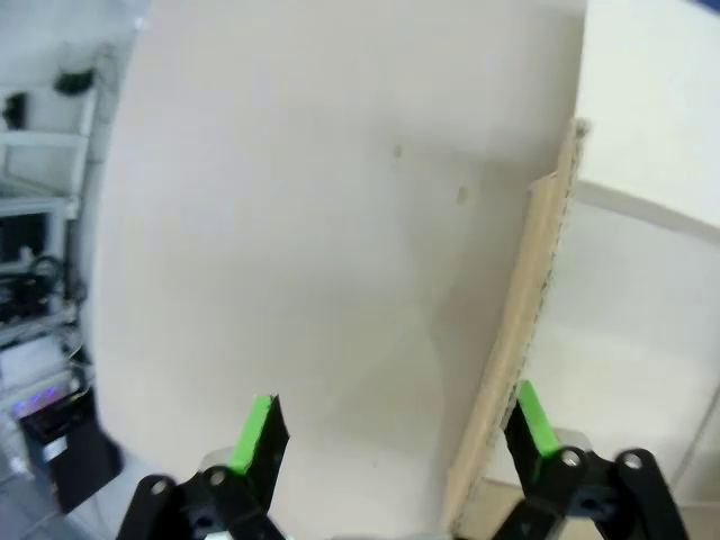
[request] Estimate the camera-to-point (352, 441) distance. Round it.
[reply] 35 cm.
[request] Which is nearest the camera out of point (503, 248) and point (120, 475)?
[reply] Point (503, 248).
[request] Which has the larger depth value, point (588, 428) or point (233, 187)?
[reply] Point (233, 187).
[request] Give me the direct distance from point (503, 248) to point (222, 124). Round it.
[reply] 26 cm.
